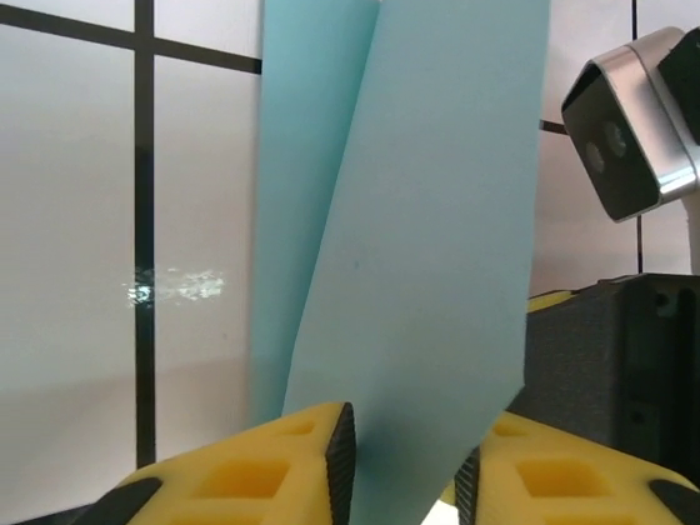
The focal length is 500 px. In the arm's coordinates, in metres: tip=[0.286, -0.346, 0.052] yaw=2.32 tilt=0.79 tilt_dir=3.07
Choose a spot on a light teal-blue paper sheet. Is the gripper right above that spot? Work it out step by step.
Light teal-blue paper sheet: pixel (320, 11)
Where the gripper would land: (405, 426)
Gap right in the image ≈ 0.003 m
Gap up in the image ≈ 0.100 m
Image right, in the arm's axes = (cos(yaw), sin(yaw)) = (cos(2.32), sin(2.32)) = (-0.681, 0.732)
Image up, in the arm's axes = (-sin(yaw), cos(yaw)) = (-0.732, -0.681)
Move = gap right × image right + gap up × image up = 0.003 × (-0.681, 0.732) + 0.100 × (-0.732, -0.681) = (-0.075, -0.066) m
New position = tip + move = (0.286, -0.346) + (-0.075, -0.066) = (0.211, -0.412) m
Distance to move = √((-0.075)² + (-0.066)²) = 0.100 m
Lined up (within 0.02 m)? 0.100 ≥ 0.02, so no
